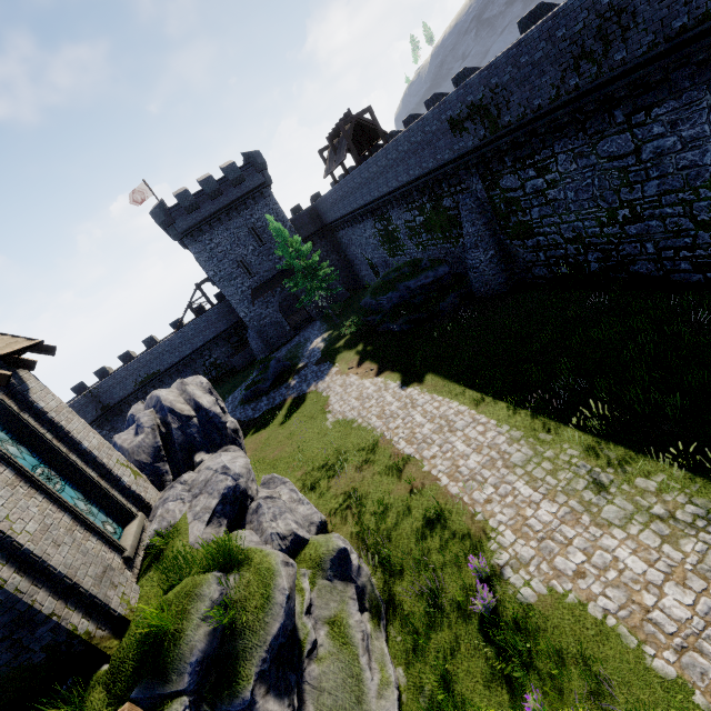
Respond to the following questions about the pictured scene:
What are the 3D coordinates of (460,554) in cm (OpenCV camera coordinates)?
(269, 511, 912)

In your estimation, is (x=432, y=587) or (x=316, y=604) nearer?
(x=316, y=604)

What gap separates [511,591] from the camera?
7.85 meters

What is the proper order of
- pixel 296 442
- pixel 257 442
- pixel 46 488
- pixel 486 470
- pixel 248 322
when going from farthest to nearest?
pixel 248 322, pixel 257 442, pixel 296 442, pixel 486 470, pixel 46 488

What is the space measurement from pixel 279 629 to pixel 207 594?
5.00 ft

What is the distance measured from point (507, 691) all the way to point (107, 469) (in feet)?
35.6

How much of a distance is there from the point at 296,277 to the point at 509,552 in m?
26.3

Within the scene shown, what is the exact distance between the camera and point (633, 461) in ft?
29.0

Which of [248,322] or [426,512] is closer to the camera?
[426,512]

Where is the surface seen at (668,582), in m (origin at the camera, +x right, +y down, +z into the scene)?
(5.87, 4.27, 6.68)

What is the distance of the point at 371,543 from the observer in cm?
1054

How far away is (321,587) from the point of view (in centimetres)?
853

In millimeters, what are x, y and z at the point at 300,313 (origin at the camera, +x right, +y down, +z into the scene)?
(-6792, -5145, 43906)

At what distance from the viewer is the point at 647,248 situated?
548 inches

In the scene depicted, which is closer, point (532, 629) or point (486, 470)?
point (532, 629)

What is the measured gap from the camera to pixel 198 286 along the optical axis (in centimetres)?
3831

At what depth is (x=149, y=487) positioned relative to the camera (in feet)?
36.9

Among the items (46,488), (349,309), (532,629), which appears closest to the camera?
(532,629)

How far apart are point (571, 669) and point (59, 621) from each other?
9069mm

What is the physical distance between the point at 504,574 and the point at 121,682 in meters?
7.70

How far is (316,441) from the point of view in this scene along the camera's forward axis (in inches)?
679

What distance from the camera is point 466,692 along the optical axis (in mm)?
6855

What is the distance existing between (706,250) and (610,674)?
534 inches
